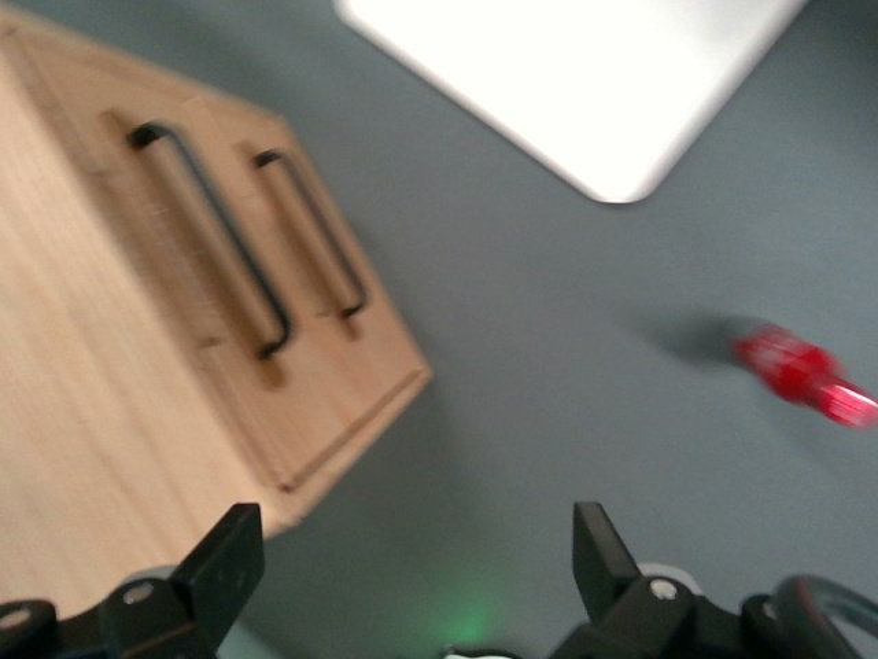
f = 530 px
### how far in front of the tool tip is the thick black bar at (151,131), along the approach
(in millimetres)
~198 millimetres

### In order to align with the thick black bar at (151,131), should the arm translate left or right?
Left

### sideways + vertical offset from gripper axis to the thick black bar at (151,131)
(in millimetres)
178 millimetres left and 156 millimetres up

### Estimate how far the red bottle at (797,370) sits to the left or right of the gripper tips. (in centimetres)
30 centimetres right

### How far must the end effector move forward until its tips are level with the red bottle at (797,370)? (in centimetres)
~28 centimetres

